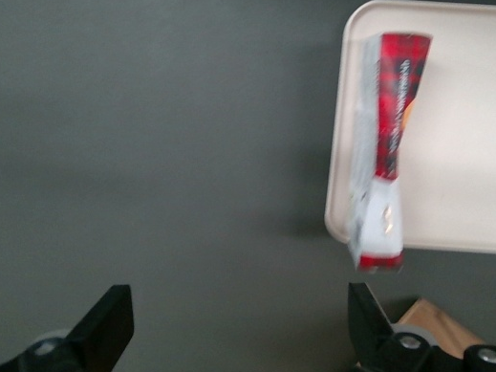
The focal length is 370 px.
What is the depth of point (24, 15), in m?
0.397
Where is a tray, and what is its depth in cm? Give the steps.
Location: (484, 167)
Opposite edges: (445, 248), (460, 5)
Size in the image = √((460 − 445)² + (248 − 5)²) = 243 px
Actual size ≈ 27.0 cm
Distance from the camera = focal length × actual size / size in the image = 370 × 27.0 / 243 = 41.1 cm
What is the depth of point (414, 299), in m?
0.460
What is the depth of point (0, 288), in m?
0.481
